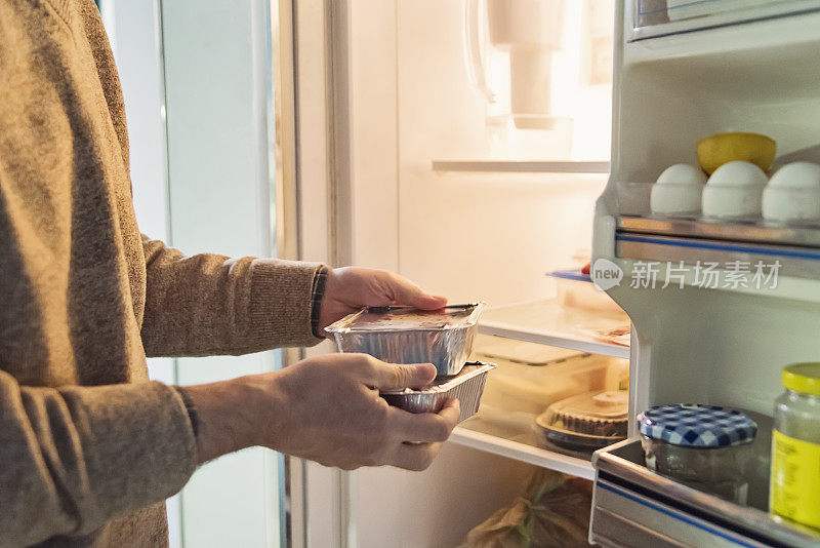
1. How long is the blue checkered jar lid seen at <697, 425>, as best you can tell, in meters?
Roughly 0.086 meters at its longest.
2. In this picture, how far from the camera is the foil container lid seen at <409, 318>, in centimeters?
Approximately 89.3 centimeters.
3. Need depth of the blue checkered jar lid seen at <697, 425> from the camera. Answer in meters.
Roughly 0.809 meters from the viewpoint.
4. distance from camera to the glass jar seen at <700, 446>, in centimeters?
That's 79.9 centimeters.
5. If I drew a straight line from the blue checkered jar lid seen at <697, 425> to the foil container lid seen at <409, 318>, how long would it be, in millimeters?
It comes to 235 millimeters.
